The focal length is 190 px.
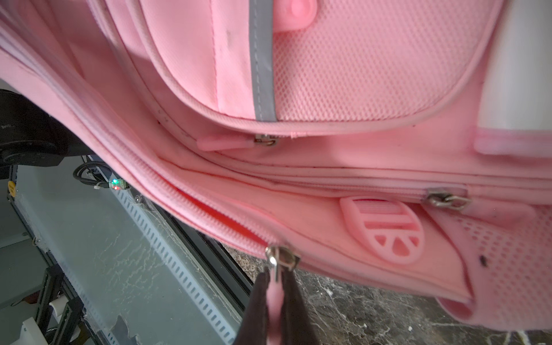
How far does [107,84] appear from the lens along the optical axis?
9.9 cm

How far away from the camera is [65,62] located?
83 millimetres

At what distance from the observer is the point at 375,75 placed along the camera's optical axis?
0.08 m

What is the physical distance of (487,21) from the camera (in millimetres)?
72

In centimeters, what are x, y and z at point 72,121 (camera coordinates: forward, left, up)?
(8.6, 9.0, 2.1)

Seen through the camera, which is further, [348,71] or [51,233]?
[51,233]

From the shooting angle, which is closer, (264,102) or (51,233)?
(264,102)

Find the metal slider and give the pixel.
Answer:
(282, 256)

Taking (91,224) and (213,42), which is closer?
(213,42)

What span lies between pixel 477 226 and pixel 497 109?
0.178ft

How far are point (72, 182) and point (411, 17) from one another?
0.65 m

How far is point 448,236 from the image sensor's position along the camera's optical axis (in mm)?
101

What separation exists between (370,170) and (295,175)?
41mm

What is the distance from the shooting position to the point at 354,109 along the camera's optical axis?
0.08m

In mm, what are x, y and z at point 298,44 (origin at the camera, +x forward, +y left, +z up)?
(77, -10, 47)

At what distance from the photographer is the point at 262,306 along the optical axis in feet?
0.23

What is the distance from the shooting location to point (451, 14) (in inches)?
2.82

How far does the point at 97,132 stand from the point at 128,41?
0.143 feet
